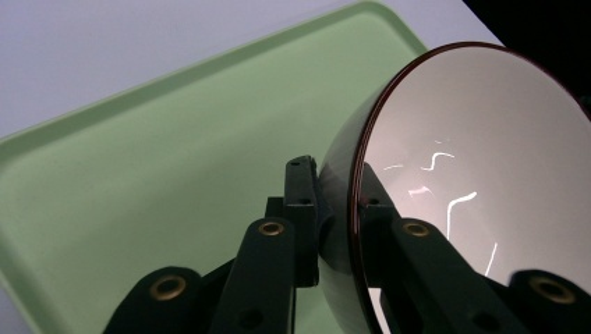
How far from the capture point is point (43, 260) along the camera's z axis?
156 mm

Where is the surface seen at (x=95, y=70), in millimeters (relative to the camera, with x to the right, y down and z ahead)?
(-137, -66, 205)

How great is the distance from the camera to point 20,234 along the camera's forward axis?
0.157 meters

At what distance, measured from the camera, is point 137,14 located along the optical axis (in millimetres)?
234

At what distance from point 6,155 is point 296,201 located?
7.02 inches

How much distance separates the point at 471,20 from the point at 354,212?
1.513ft

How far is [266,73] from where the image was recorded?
0.837 feet

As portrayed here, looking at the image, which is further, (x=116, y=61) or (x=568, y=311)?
(x=116, y=61)

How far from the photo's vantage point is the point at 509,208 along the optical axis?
13.9 centimetres

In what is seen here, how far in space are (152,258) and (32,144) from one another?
0.308ft

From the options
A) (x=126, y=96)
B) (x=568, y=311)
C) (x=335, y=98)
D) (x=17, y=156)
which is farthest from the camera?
(x=335, y=98)

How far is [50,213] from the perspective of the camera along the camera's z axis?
16.5cm

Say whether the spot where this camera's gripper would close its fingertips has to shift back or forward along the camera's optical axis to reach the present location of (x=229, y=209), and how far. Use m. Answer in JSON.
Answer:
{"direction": "forward", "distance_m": 0.089}

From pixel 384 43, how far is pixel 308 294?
0.265m

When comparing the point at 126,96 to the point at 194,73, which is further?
the point at 194,73

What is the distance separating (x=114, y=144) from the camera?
190 millimetres

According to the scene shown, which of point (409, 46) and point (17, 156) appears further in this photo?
point (409, 46)

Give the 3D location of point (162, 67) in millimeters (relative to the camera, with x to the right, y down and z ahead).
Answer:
(-99, -74, 223)

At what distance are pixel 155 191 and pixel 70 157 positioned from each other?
52 mm

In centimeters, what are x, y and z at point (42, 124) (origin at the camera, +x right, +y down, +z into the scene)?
(-14.5, -2.5, 17.2)

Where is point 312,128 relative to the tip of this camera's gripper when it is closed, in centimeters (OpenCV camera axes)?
(0.4, -3.4, 13.8)

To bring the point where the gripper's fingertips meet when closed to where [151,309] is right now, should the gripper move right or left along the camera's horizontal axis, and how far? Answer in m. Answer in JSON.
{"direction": "left", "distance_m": 0.035}

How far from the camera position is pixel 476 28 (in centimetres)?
40.8

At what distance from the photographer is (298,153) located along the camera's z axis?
0.774 ft

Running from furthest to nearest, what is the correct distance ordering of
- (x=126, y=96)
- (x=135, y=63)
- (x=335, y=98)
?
(x=335, y=98) > (x=135, y=63) > (x=126, y=96)

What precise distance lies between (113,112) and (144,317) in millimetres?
183

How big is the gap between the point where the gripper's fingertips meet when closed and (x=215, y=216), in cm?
10.8
